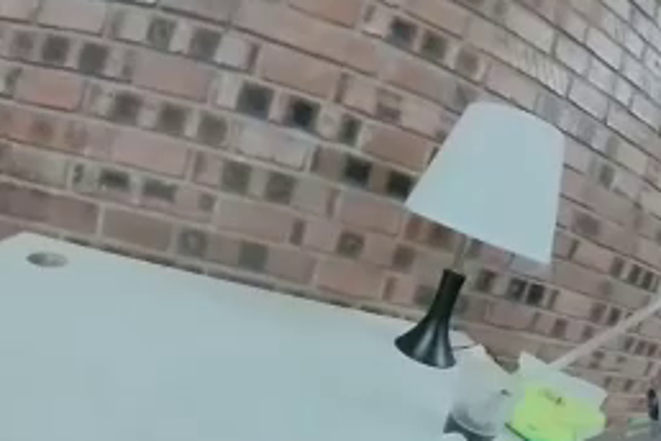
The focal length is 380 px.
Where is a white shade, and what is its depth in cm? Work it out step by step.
Pixel: (490, 185)
Opposite edges: (442, 151), (558, 201)
Size in pixels = sqrt((558 - 442)^2 + (201 - 151)^2) = 126 px
True size ≈ 16.0 cm
Depth = focal length * true size / size in pixels = 380 * 16.0 / 126 = 48.3 cm
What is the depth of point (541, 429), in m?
0.405
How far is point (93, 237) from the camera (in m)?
0.544
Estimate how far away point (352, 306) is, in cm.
69.1
